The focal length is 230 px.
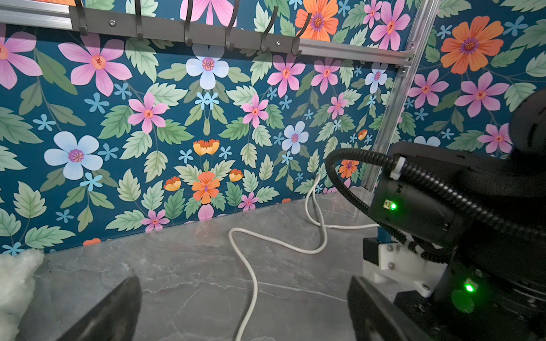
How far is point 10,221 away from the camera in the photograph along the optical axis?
0.37 meters

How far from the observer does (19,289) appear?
0.28m

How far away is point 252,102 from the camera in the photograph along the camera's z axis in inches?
20.68

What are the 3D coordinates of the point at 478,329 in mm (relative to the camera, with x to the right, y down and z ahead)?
(150, 109, 192)

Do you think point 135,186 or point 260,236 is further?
point 260,236

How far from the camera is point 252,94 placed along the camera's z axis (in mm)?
518

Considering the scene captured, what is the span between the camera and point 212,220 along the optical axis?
1.872 feet

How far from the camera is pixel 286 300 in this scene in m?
0.43

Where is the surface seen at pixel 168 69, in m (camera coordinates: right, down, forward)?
(-0.199, -0.180, 0.409)

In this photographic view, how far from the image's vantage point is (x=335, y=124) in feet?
2.26

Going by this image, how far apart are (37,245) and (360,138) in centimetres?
85.8

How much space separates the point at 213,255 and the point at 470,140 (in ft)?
2.29

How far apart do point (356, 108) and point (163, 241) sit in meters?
0.62

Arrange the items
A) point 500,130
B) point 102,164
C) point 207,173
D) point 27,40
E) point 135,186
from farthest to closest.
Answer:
point 500,130 → point 207,173 → point 135,186 → point 102,164 → point 27,40

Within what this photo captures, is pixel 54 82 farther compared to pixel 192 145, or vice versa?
pixel 192 145

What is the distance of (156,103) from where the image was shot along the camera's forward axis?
0.42 metres

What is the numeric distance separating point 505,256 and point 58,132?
1.871 ft

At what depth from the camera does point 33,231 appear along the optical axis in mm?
398

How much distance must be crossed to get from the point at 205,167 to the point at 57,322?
0.34 m

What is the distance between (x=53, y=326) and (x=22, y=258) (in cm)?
10.6

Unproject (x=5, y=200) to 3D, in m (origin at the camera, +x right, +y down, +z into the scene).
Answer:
(-0.470, 0.051, 0.358)

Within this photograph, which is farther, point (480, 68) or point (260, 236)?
point (480, 68)

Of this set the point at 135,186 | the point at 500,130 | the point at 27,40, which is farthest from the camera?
the point at 500,130
